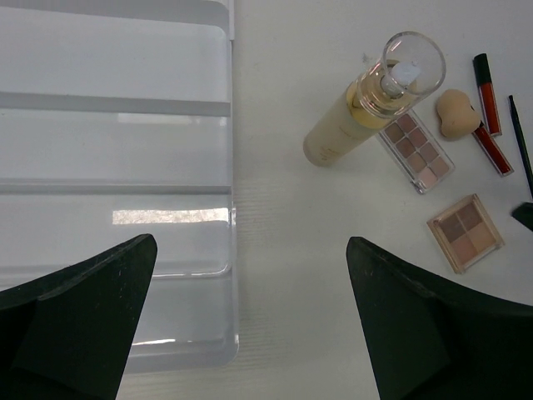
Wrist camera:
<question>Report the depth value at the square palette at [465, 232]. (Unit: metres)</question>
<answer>approximately 0.359 meters</answer>
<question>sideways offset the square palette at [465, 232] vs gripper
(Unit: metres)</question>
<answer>right by 0.230 meters</answer>
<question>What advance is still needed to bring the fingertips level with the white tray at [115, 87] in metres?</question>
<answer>approximately 0.208 meters</answer>
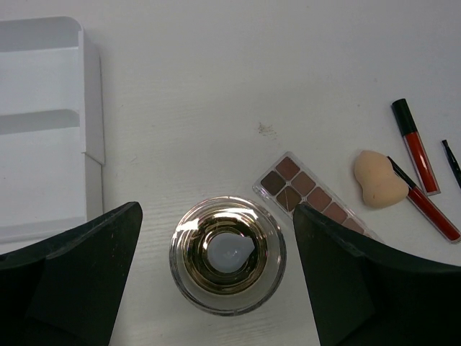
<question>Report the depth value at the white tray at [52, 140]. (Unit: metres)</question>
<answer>approximately 0.264 meters</answer>
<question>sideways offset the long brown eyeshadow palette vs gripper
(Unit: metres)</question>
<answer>right by 0.064 meters</answer>
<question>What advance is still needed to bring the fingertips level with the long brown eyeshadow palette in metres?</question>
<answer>approximately 0.085 meters</answer>
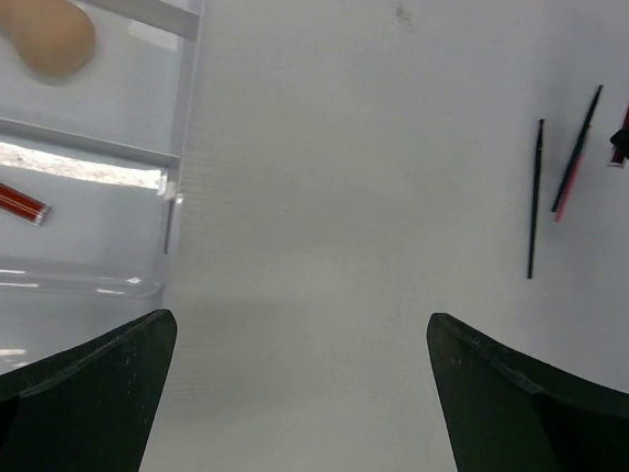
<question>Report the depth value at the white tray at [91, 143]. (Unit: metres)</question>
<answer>approximately 0.239 meters</answer>
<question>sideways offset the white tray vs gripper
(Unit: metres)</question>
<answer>left by 0.122 meters</answer>
